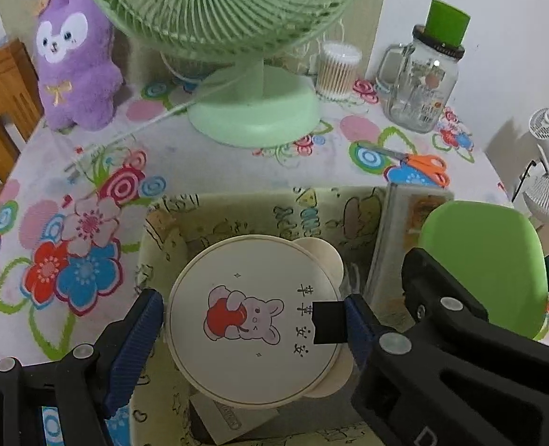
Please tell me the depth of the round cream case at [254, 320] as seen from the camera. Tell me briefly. About 11 cm.
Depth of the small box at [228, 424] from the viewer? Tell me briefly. The depth is 15 cm.
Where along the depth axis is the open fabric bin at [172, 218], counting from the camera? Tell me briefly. Roughly 16 cm.
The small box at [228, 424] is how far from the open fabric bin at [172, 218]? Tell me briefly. 13 cm or so.
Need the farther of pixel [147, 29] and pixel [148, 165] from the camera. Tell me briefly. Pixel [148, 165] sits farther back.
